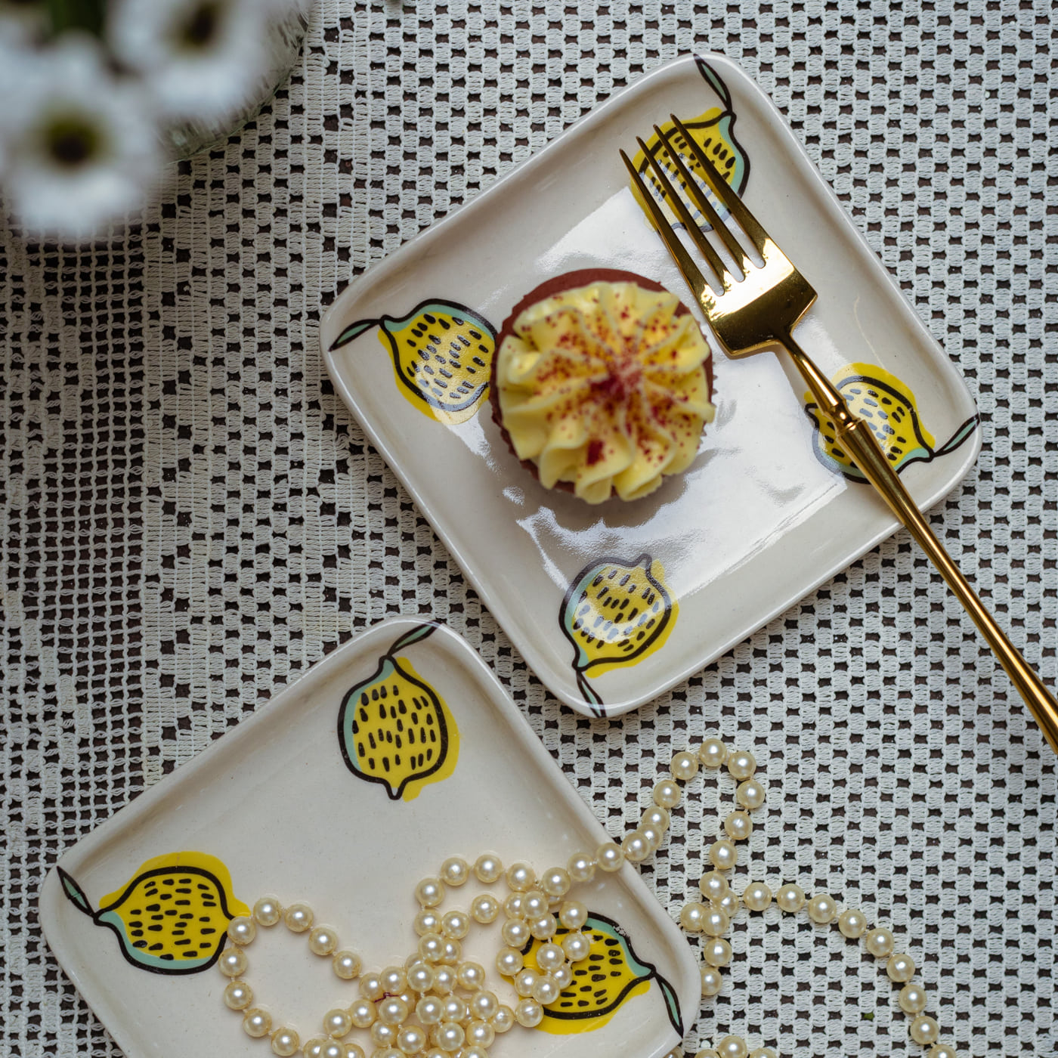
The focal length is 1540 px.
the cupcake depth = 35.7 centimeters
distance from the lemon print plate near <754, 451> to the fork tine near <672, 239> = 5.7 centimeters
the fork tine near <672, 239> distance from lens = 38.1 centimeters
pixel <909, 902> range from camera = 39.2 centimeters
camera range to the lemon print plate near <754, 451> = 38.8 centimeters
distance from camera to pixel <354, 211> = 38.8 centimeters
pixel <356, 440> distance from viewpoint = 38.8 centimeters
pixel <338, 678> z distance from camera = 38.0 centimeters
